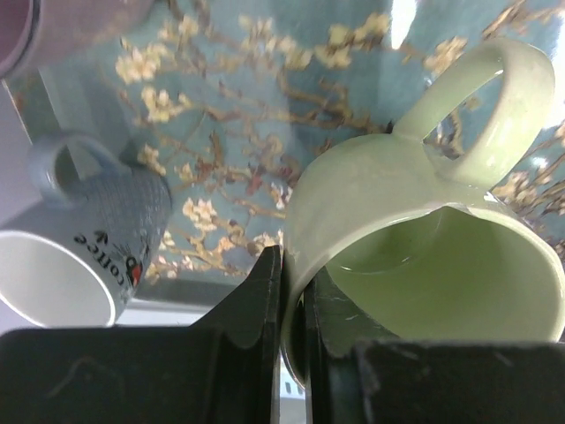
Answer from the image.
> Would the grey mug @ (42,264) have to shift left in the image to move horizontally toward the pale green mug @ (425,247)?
No
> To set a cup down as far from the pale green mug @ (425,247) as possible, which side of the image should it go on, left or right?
Left
